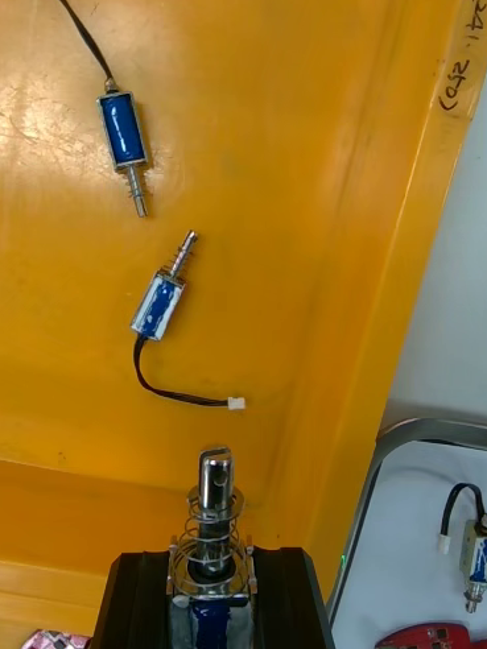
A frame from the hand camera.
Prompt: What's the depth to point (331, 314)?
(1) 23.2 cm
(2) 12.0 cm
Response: 1

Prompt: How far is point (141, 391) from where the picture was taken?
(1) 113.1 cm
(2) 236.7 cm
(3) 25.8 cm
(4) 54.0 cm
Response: 3

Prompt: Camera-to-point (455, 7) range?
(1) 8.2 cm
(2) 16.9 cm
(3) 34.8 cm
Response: 2

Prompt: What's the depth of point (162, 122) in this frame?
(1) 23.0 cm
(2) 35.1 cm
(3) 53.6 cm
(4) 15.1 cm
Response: 1

